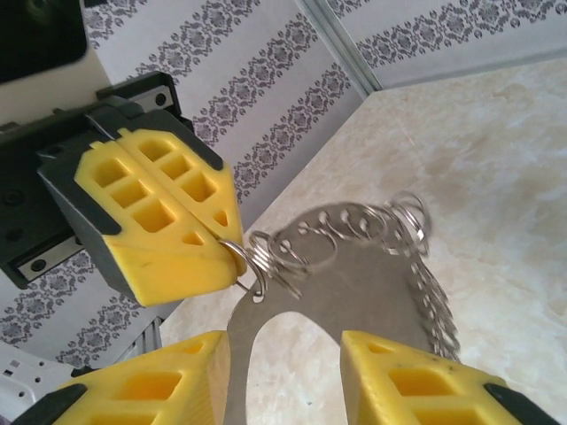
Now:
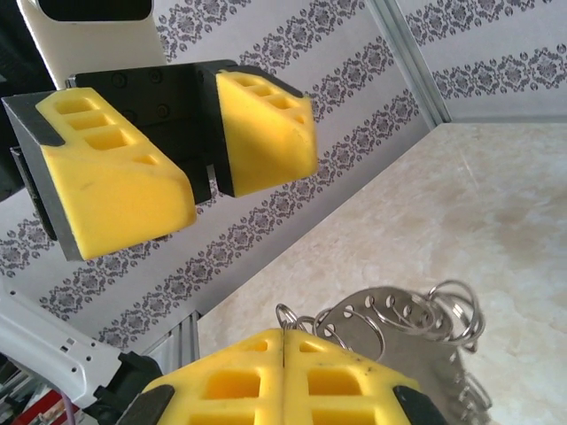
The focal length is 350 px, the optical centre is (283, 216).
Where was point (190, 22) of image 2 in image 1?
[98, 17]
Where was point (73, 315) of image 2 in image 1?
[23, 344]
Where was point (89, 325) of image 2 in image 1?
[43, 351]
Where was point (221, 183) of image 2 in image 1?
moved
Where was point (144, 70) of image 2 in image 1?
moved
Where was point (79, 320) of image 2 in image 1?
[29, 347]
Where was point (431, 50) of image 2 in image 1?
[351, 20]
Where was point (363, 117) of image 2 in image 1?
[296, 96]
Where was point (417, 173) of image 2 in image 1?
[354, 142]
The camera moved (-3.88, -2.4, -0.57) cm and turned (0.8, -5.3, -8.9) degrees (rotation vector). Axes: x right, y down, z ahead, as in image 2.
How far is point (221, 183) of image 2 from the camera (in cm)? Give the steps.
Match in image 1: it moved, so can't triangulate
Depth by eye ≈ 18.2 cm
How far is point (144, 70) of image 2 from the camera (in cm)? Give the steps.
Match in image 1: it moved, so can't triangulate
Depth by eye ≈ 14.9 cm
